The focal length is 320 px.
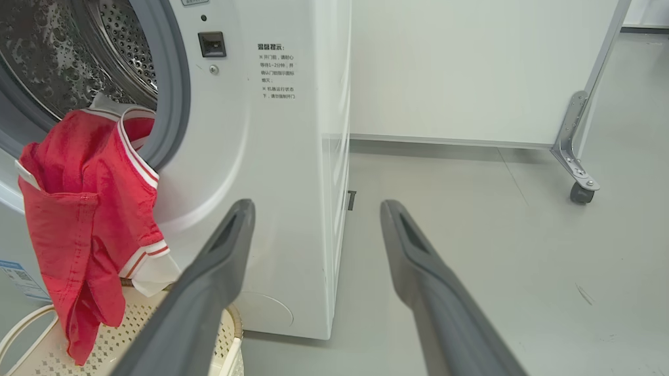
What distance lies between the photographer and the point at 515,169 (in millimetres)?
960

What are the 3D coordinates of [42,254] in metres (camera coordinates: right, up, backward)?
(-0.338, -0.076, -0.334)

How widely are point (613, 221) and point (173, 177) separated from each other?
93.7 centimetres

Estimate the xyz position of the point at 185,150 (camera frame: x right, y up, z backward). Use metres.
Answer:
(-0.158, 0.041, -0.331)

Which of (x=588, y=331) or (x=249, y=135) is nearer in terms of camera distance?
(x=249, y=135)

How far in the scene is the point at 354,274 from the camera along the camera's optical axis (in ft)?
2.087

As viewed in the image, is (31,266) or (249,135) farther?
(31,266)

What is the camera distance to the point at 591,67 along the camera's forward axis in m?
0.794

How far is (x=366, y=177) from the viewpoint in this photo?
914 mm

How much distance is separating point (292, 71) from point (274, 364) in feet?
1.427

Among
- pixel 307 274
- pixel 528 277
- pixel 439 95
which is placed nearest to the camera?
pixel 307 274

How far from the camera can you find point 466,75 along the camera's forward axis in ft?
2.718

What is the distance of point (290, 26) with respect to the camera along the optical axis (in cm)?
24.5

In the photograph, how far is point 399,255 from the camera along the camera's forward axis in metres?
0.100

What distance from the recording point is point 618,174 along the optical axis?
942 mm

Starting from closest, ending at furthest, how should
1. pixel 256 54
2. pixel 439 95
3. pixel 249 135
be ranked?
pixel 256 54 → pixel 249 135 → pixel 439 95

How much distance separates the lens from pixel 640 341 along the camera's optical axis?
0.537 meters

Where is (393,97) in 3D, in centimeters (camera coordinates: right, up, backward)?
(15.3, 23.9, -87.7)

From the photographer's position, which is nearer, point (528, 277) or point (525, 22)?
point (528, 277)

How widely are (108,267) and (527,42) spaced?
922 mm

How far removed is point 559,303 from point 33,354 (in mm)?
820

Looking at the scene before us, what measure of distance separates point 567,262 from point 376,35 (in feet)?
2.112

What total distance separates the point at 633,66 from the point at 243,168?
2.325 metres
